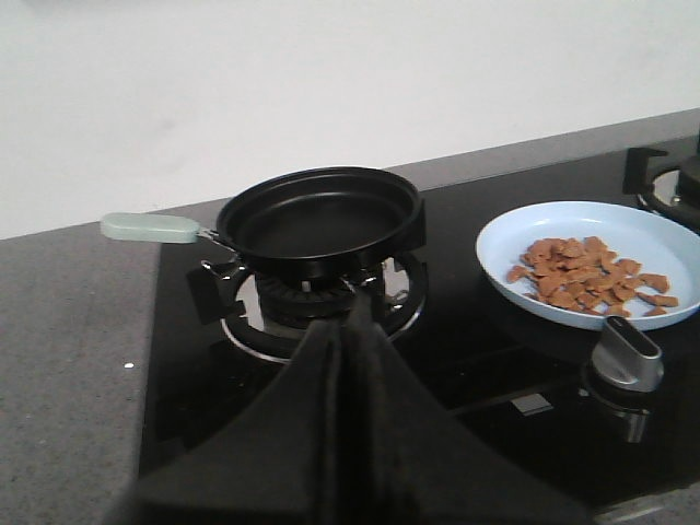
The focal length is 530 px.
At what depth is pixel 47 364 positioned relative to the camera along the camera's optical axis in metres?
0.436

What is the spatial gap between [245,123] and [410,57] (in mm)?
220

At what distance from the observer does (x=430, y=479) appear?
6.0 centimetres

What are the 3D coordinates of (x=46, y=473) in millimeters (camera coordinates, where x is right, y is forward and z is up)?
(-193, 343, -149)

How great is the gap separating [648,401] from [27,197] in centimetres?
66.0

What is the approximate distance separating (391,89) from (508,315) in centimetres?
36.6

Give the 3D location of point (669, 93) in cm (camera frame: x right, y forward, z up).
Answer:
(46.6, 79.0, 21.1)

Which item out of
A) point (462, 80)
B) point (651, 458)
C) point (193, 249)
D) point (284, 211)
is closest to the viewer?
point (651, 458)

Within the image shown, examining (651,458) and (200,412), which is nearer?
(651,458)

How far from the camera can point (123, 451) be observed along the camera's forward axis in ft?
1.154

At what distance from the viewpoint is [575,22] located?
700 mm

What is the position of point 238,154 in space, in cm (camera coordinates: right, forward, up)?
(-14.1, 67.7, 10.5)

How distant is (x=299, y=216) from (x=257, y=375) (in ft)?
0.504

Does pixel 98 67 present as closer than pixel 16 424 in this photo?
No

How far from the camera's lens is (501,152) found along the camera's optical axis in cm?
73.5

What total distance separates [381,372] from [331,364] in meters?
0.011

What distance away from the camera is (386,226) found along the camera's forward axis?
1.462 ft

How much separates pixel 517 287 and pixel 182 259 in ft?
1.101

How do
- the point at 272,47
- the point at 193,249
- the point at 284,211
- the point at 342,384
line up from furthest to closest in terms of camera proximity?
the point at 272,47 → the point at 193,249 → the point at 284,211 → the point at 342,384

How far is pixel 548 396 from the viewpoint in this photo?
35.2 cm

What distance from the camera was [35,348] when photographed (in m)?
0.459

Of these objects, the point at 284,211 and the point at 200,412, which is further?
the point at 284,211

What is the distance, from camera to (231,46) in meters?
0.615
